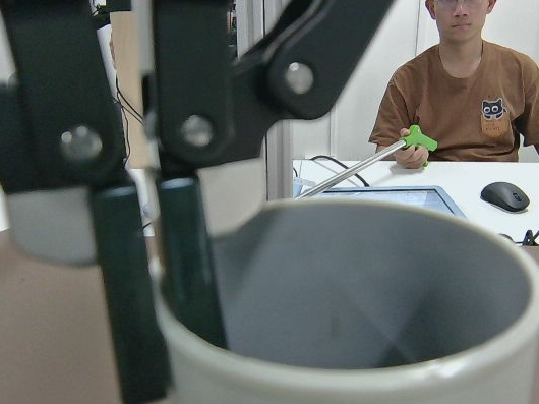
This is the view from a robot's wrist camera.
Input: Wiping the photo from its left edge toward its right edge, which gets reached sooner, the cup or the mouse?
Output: the cup
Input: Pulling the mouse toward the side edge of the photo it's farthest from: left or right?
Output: left
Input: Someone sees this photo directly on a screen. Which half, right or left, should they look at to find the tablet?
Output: right
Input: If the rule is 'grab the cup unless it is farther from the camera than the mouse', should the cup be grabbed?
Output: yes
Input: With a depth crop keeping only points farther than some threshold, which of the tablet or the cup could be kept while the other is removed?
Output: the tablet
